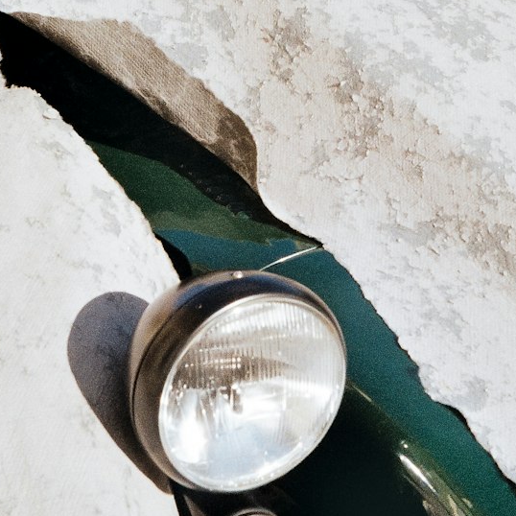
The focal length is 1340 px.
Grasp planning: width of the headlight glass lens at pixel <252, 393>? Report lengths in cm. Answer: 16.8cm
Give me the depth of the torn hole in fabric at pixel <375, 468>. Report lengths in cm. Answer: 114.5cm
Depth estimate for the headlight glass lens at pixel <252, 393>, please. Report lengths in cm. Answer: 105.3cm
